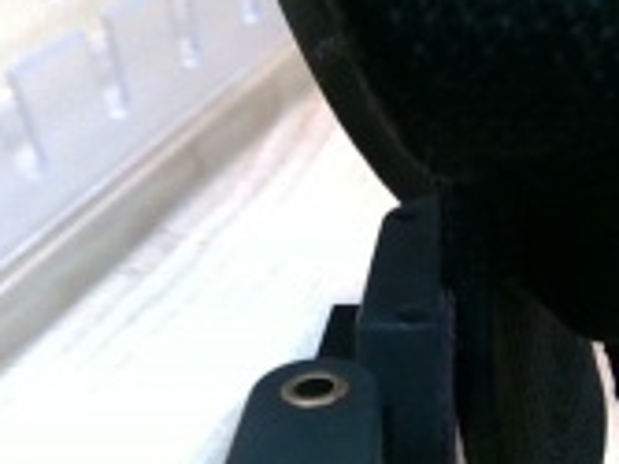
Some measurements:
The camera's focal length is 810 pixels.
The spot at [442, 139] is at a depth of 61mm.
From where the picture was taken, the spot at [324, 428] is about 66mm away.
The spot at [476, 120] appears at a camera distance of 59mm.
